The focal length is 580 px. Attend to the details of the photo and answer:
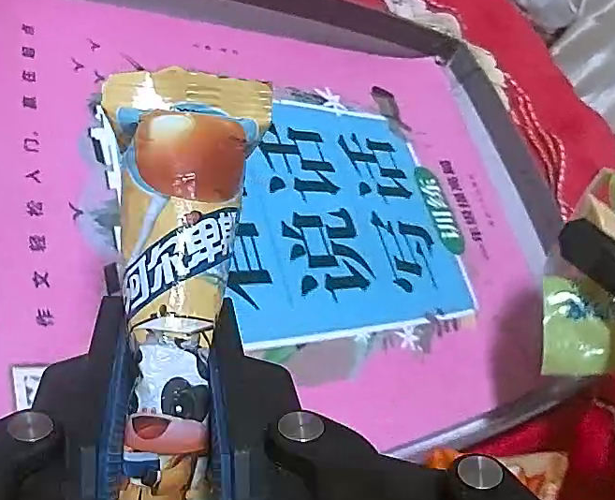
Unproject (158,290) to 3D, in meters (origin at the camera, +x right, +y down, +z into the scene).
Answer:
(-0.026, 0.008, 0.102)

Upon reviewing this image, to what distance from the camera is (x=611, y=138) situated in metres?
0.502

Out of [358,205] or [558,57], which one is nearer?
[358,205]

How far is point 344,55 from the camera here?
0.320 metres

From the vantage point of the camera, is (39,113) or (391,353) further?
(391,353)

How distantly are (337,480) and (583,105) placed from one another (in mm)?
530

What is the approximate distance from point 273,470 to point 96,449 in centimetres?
2.4

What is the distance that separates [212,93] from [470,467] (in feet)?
0.302

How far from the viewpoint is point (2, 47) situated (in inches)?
7.45

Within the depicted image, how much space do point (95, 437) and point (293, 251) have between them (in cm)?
15.8

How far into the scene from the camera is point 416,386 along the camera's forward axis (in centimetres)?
23.1

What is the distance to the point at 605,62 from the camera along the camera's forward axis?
1.366m

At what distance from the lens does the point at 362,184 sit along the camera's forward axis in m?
0.272

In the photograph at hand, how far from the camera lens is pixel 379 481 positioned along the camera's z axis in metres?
0.072

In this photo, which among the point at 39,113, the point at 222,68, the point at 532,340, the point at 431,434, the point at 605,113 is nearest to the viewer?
the point at 39,113

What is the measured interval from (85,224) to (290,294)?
80mm

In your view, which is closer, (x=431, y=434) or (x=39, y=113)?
(x=39, y=113)

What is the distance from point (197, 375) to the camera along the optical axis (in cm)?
9.8

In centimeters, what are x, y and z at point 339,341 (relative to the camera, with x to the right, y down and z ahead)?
(1.3, 3.5, 22.0)

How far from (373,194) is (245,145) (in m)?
0.161

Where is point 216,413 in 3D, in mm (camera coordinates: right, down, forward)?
(-13, 26, 88)

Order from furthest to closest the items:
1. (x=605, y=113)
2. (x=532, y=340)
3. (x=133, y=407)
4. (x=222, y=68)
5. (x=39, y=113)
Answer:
(x=605, y=113), (x=532, y=340), (x=222, y=68), (x=39, y=113), (x=133, y=407)

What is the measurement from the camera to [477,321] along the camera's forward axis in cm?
27.3
